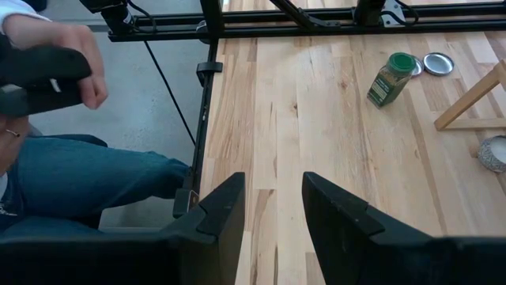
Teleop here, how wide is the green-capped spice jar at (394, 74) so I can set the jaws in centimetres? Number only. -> 5.2
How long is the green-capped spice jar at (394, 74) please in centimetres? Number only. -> 10.6
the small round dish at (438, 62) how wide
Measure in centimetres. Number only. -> 6.2
